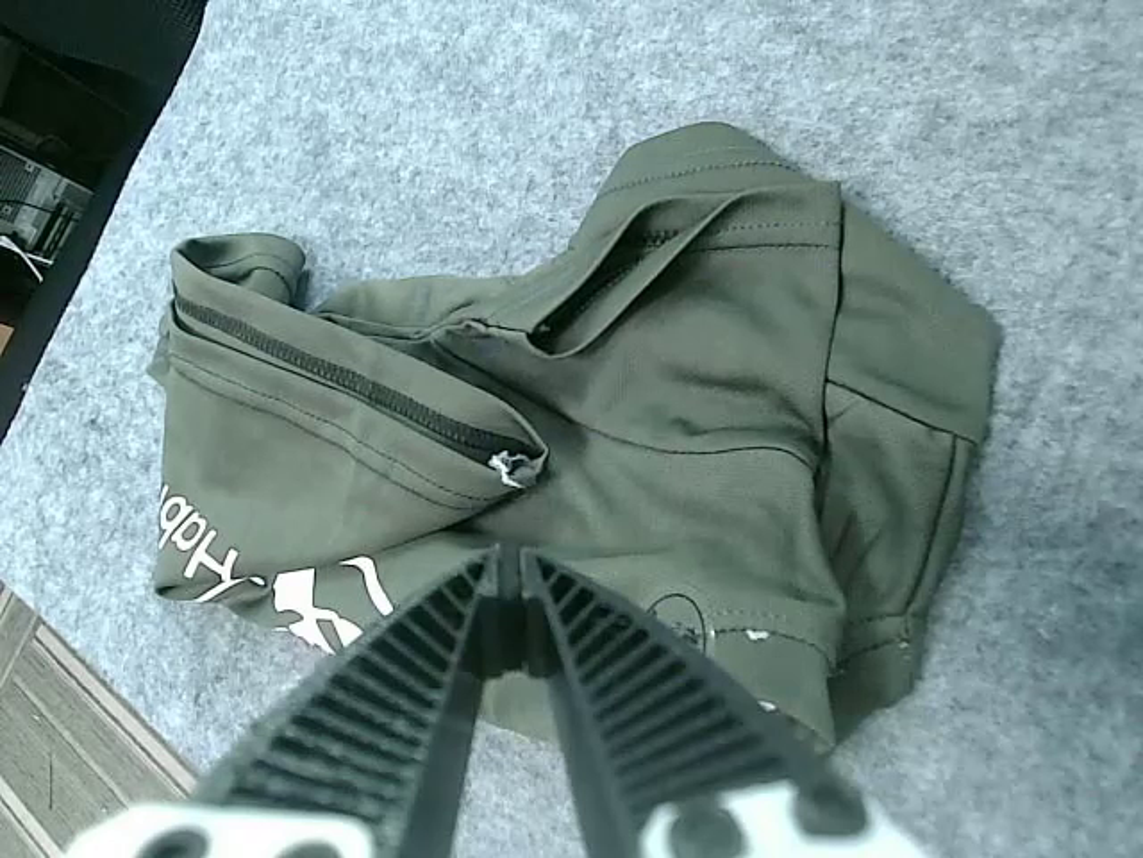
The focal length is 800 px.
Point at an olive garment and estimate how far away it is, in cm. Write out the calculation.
Position in the image: (724, 406)
Edge pixels: (164, 320), (966, 471)
Span in pixels = sqrt((966 - 164)^2 + (471 - 320)^2) = 816 px
Actual span ≈ 26.2 cm
Depth = focal length * actual span / span in pixels = 800 * 26.2 / 816 = 25.7 cm
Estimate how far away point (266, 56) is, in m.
0.350
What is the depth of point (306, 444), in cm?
26.5
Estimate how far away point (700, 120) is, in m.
0.265
